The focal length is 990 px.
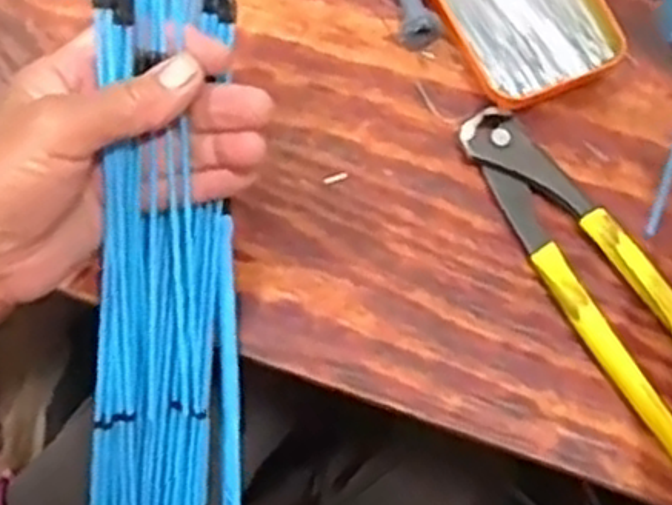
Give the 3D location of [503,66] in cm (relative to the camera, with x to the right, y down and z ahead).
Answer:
(8.7, -9.6, 51.1)

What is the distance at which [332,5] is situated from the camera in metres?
0.52

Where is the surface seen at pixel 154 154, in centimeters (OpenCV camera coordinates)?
(-7.6, -4.1, 42.1)

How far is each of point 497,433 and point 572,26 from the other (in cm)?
21.9

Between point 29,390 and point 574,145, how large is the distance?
30.77 inches

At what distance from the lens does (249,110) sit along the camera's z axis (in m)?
0.40

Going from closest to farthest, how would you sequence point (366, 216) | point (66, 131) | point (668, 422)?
point (66, 131) < point (668, 422) < point (366, 216)

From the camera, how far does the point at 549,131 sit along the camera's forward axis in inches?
20.03

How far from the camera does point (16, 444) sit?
3.583 feet

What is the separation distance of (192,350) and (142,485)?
67mm

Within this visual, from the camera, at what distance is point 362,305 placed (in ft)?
1.55

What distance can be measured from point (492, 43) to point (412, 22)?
46 mm

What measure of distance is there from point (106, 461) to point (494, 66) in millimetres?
272

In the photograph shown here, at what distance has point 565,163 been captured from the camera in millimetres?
500

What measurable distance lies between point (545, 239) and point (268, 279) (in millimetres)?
135

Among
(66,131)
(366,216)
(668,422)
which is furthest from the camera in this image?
(366,216)

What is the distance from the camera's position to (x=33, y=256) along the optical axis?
0.39 meters

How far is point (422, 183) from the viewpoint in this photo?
491 mm

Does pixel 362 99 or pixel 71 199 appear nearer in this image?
pixel 71 199

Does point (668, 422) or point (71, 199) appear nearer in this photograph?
point (71, 199)

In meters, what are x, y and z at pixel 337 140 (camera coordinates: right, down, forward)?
(0.001, -0.057, 0.503)

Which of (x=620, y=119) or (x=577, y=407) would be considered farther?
(x=620, y=119)

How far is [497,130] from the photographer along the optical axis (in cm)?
48.2
